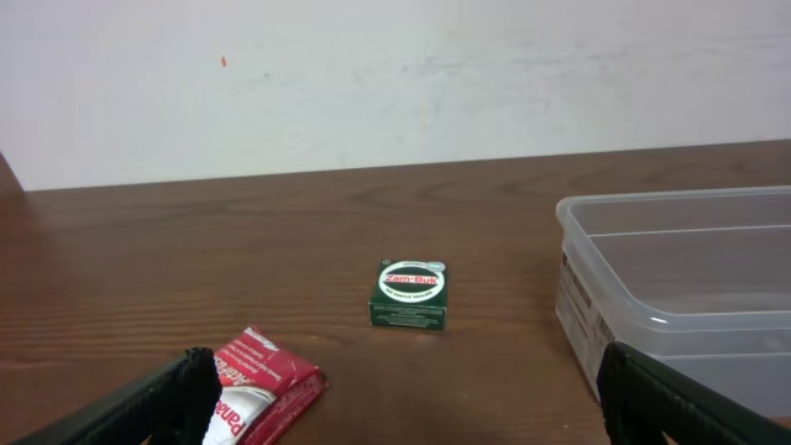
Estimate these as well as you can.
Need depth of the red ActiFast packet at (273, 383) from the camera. 0.248 meters from the camera.
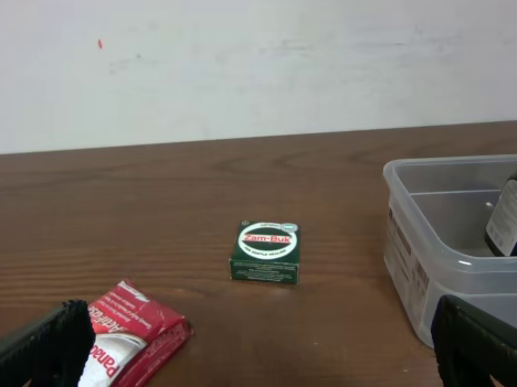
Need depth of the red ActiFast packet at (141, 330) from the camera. 0.249 meters from the camera.
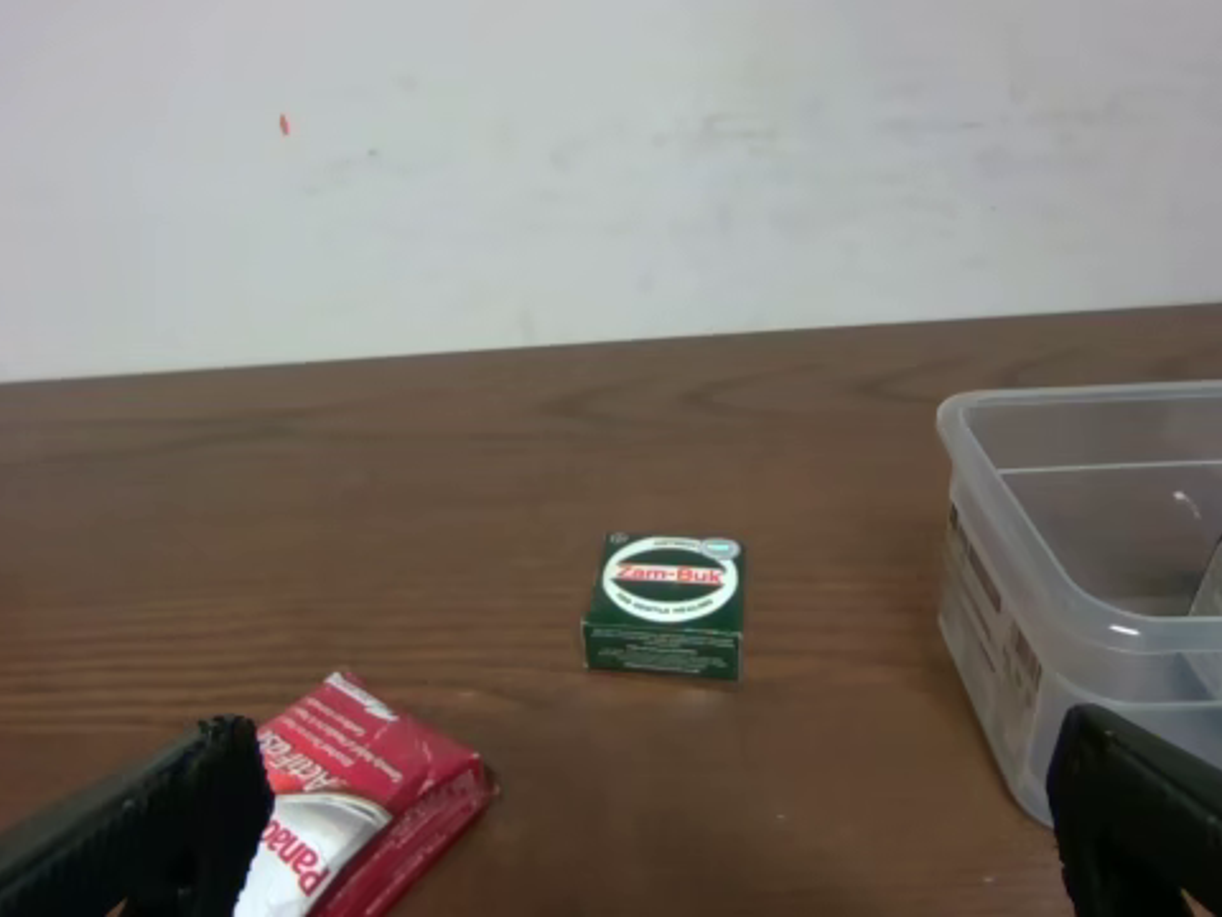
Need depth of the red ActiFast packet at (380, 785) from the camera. 0.248 meters from the camera.
